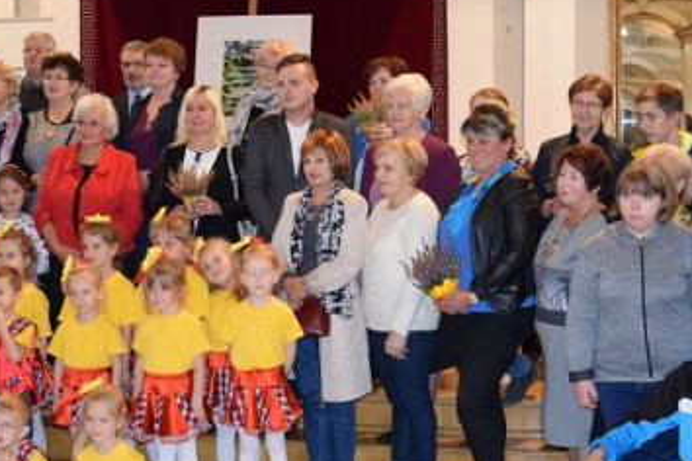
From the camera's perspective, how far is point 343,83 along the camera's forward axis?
8.80m

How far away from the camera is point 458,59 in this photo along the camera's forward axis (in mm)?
9156

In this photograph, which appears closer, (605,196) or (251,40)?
(605,196)

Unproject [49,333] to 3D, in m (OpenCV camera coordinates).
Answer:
(-1.20, 0.42, 5.42)

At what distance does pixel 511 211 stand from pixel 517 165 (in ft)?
1.42

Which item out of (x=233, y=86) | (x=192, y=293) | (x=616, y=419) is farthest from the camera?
(x=233, y=86)

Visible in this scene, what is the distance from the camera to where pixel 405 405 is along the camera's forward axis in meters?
5.29

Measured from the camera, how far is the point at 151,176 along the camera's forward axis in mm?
5953

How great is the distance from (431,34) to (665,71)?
811cm

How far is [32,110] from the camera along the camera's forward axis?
6535 millimetres

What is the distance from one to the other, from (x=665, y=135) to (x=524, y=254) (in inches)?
33.4

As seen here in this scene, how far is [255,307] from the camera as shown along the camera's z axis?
5.12 meters

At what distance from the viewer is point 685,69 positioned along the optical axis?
15838 mm

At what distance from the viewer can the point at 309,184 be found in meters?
5.42

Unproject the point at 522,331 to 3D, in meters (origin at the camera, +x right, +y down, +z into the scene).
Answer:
(0.66, 0.38, 5.06)

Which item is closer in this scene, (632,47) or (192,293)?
(192,293)

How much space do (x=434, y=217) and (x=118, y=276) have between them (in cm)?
130

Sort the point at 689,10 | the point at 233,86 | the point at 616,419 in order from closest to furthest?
the point at 616,419, the point at 233,86, the point at 689,10

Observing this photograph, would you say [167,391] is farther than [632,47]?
No

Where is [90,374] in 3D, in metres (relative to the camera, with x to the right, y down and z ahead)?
(-0.99, 0.56, 5.19)

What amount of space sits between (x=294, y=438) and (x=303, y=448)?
6 centimetres

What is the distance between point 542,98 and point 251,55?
205 centimetres

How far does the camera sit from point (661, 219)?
441cm
